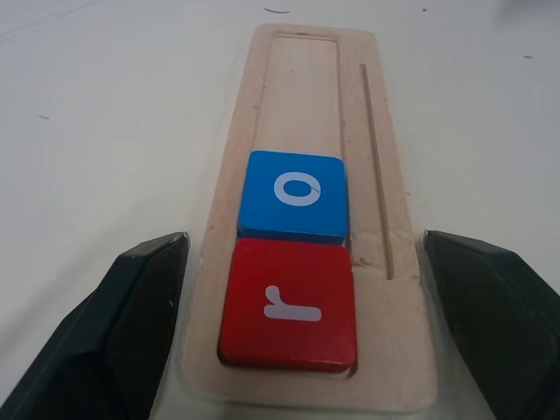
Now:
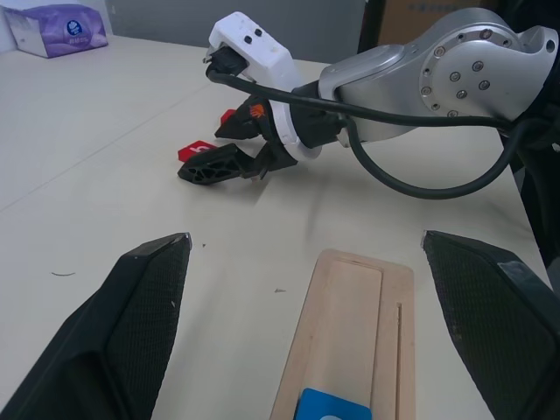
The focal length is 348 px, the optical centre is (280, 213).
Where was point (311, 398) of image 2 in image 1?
moved
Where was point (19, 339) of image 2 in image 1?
[236, 28]
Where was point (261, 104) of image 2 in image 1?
out of view
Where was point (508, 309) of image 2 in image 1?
on the gripper
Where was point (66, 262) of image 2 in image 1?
out of view
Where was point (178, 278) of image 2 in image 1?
on the gripper
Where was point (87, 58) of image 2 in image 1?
out of view
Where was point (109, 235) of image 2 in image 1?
out of view
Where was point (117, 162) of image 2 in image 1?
out of view
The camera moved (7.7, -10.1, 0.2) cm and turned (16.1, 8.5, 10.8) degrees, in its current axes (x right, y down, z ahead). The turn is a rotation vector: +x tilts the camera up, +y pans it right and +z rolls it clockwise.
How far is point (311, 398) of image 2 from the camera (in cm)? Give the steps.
Match in image 1: it moved, so can't triangulate
Estimated depth ≈ 15.2 cm
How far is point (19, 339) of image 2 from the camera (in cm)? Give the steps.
Match in image 1: (236, 28)
Lens distortion: small
Without the rotation = (236, 28) rotated by (-16.1, -8.5, -10.8) degrees = (166, 150)
Parallax in y = 150 − 339 = -189 px
Pixels from centre = 150 − 213 = -63 px
Depth = (focal length × move down − pixels from centre × move ahead) ÷ parallax = (348 × (-10.1) − (-63) × 0.2) ÷ (-189) = (-3514.8 − (-12.6)) ÷ (-189) = -3502.2 ÷ (-189) = 18.5 cm
